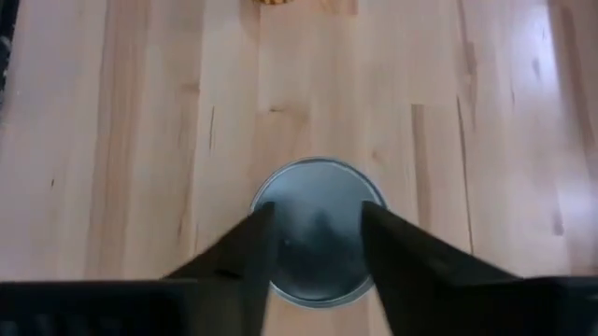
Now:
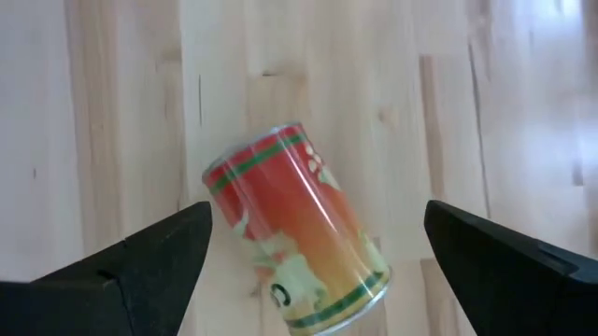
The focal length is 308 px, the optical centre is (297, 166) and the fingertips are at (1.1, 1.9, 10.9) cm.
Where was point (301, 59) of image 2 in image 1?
[305, 100]
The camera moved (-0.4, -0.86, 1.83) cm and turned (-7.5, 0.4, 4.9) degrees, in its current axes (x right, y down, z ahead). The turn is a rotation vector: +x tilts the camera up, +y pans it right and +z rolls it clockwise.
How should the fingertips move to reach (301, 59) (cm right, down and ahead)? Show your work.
Same point in image 1: (305, 100)
Lens distortion: small
Corrected for the turn = (305, 100) rotated by (7.5, -0.4, -4.9) degrees = (295, 56)
Parallax in x = 295 - 301 = -6 px, too small to triangulate
Depth ≈ 22.7 cm
Right of the camera = (x - centre x) * depth / focal length = (301 - 297) * 22.7 / 308 = 0.3 cm
Down from the camera = (y - centre y) * depth / focal length = (59 - 166) * 22.7 / 308 = -7.9 cm
Offset = (right, down, depth) - fingertips = (0.3, -7.9, 22.7) - (1.1, 1.9, 10.9) = (-0.8, -9.8, 11.8) cm
Between the fingers? no
